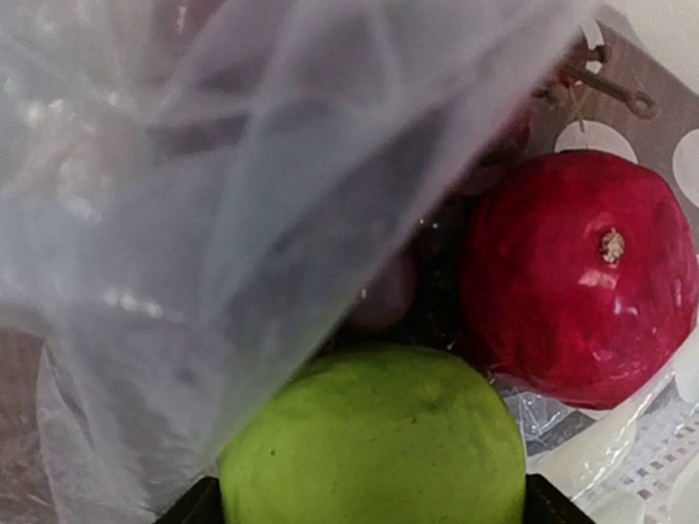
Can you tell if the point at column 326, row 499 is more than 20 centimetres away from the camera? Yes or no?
No

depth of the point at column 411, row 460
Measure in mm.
72 millimetres

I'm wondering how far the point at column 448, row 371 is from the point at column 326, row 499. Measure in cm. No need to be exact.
3 centimetres

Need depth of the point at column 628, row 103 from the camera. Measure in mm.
134 millimetres

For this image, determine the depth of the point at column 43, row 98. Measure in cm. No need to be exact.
10 centimetres

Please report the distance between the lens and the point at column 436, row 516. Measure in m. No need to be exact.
0.07 metres

